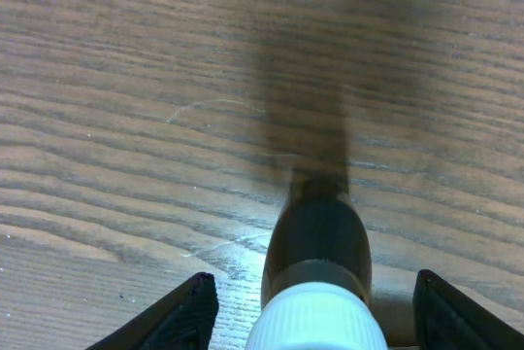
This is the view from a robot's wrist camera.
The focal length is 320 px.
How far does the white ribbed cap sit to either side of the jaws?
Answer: 0.1 inches to the right
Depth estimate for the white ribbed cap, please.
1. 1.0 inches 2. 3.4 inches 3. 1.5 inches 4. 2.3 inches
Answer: 4
